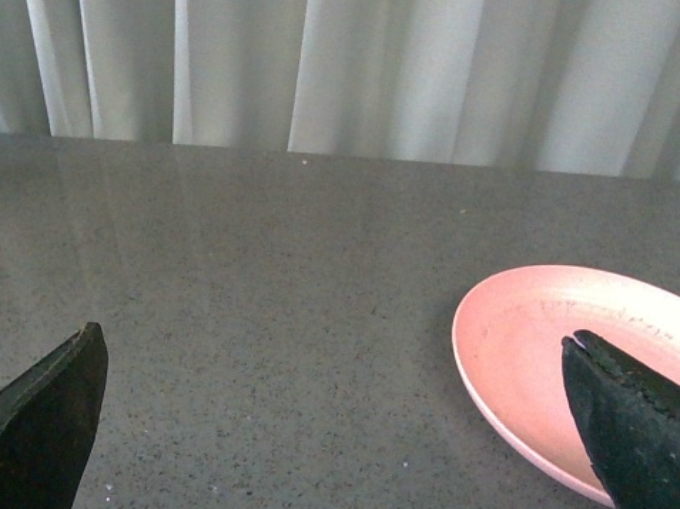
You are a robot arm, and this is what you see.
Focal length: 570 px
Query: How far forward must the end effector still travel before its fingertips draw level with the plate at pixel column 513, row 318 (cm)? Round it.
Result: 29
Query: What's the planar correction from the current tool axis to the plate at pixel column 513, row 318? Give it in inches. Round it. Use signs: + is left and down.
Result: [-7, 9]
